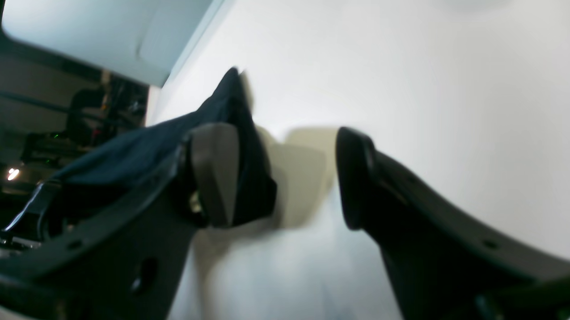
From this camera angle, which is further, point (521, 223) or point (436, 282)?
point (521, 223)

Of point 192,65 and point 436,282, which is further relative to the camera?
point 192,65

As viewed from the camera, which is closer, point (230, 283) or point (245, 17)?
point (230, 283)

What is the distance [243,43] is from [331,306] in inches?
17.33

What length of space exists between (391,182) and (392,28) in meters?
0.216

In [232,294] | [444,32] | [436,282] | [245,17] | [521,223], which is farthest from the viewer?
[245,17]

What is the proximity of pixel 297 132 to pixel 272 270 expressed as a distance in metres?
0.160

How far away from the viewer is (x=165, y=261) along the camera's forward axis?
7.5 centimetres

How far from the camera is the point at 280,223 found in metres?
0.277

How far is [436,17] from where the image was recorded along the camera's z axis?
202 mm

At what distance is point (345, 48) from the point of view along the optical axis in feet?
0.878

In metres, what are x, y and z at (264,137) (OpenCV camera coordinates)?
(-0.029, -0.032, 0.340)

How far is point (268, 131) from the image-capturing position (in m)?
0.336

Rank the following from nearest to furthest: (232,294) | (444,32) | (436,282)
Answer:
(436,282) < (444,32) < (232,294)

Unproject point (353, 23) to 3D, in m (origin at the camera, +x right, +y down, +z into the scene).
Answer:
(0.075, -0.150, 0.269)

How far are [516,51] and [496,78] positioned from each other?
0.020 meters

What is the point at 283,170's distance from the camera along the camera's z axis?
296mm

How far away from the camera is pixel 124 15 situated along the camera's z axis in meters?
0.609

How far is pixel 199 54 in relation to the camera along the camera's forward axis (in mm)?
639

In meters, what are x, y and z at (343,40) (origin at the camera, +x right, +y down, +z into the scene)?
(0.065, -0.133, 0.273)

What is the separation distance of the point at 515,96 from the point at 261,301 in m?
0.288

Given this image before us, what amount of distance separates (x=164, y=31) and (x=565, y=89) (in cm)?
78.1

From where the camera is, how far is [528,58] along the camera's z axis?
0.153 meters
